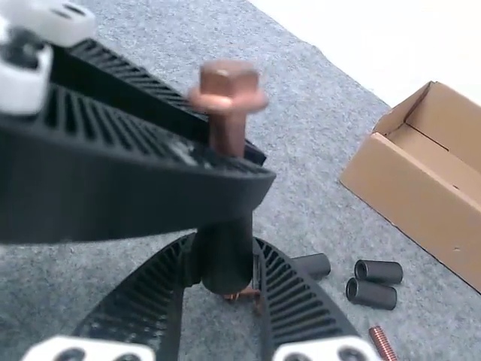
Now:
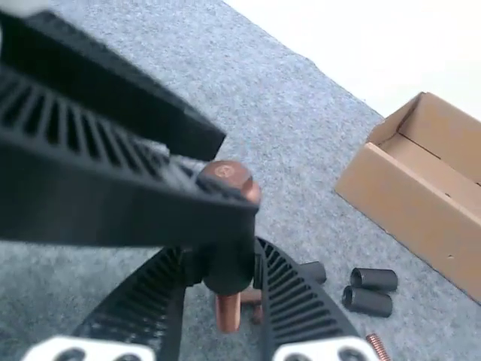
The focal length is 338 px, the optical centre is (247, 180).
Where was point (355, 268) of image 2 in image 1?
[359, 260]
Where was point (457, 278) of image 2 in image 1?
[463, 271]
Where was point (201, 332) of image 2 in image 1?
[204, 324]
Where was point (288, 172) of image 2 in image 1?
[293, 162]
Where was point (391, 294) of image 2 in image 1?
[396, 286]
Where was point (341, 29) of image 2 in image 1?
[349, 16]
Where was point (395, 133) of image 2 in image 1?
[402, 123]
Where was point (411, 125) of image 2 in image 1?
[419, 115]
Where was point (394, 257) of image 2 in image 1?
[399, 249]
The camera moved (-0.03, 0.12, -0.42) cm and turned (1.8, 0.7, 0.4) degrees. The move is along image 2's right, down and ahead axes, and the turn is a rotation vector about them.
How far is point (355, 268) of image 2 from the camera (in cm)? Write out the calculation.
In image 1: (359, 260)
Lens distortion: small
With the camera's turn undone = (359, 260) rotated by (-1.8, -0.7, -0.4) degrees = (356, 270)
Disparity in y = 270 - 268 = 2 px, too small to triangulate
Estimated depth: about 28.3 cm
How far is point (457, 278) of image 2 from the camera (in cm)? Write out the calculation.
In image 1: (463, 271)
Lens distortion: small
With the camera's turn undone = (463, 271) rotated by (-1.8, -0.7, -0.4) degrees = (460, 280)
Disparity in x = 460 - 457 = 3 px, too small to triangulate
Estimated depth: about 30.9 cm
